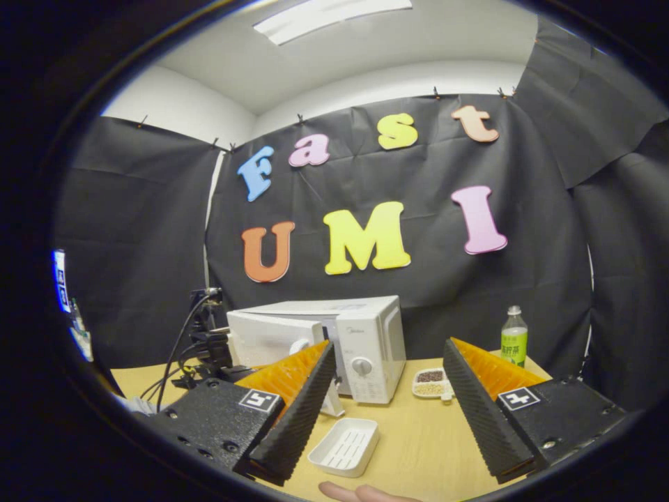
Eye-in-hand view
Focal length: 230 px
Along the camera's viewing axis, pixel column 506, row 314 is 23.9 in out.
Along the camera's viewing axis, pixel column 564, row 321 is 17.1 in out.
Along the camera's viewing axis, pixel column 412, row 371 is 21.4 in out.
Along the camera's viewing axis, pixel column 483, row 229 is 27.1 in out.
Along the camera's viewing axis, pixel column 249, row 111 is 73.8 in out.
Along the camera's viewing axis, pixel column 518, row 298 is 23.1 in out.
